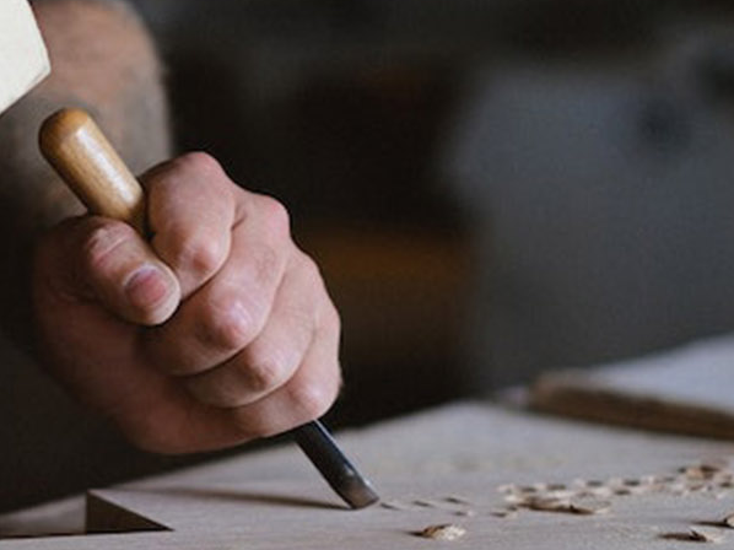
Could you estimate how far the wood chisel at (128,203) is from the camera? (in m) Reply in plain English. The depth of the wood chisel at (128,203) is 1.2 m.
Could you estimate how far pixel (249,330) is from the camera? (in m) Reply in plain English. The depth of pixel (249,330) is 1.2 m.
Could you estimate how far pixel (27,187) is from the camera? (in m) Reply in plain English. The depth of pixel (27,187) is 1.5 m.
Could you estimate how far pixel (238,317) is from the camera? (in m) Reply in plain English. The depth of pixel (238,317) is 1.2 m.
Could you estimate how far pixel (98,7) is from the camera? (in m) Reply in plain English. The depth of pixel (98,7) is 1.6 m.
